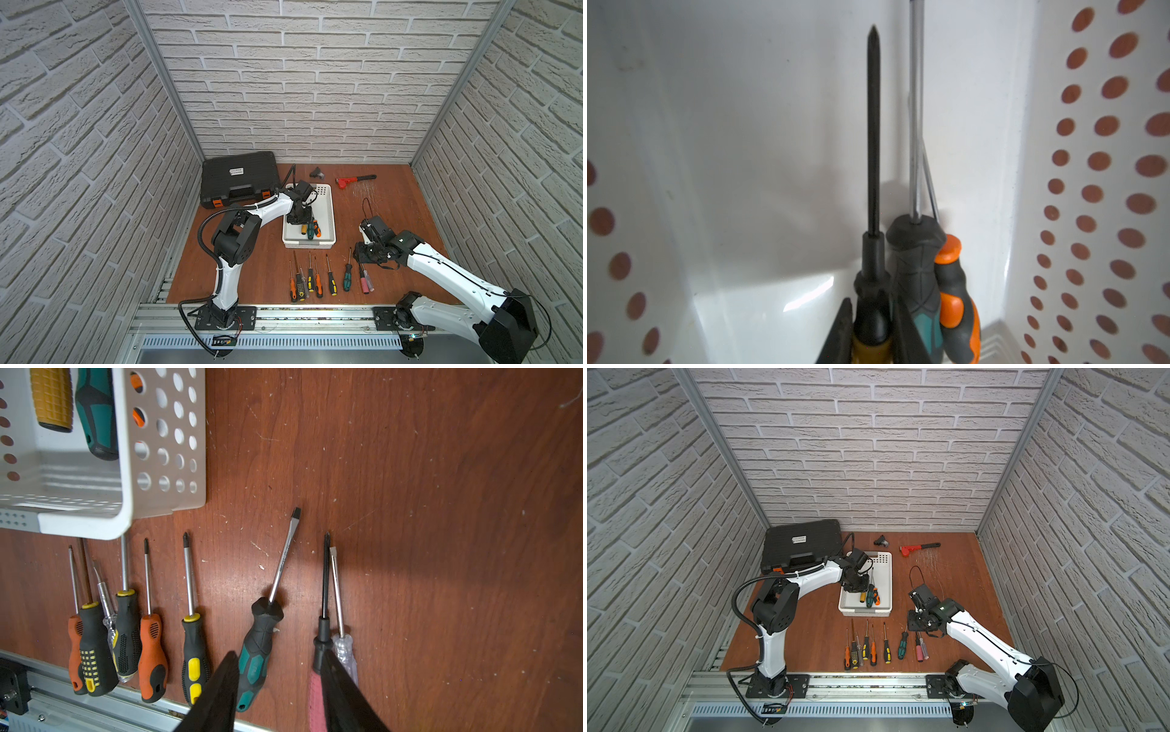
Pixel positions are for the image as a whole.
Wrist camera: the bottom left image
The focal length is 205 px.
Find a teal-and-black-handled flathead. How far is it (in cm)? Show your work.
Pixel: (257, 652)
Opposite edges: (252, 606), (283, 613)
Span in pixels = sqrt((283 - 252)^2 + (613 - 606)^2) = 32 px
Physical span: about 2.7 cm
Depth = focal length * physical span / span in pixels = 205 * 2.7 / 32 = 17.3 cm
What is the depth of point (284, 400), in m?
0.15
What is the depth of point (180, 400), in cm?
13.1
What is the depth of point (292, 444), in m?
0.16
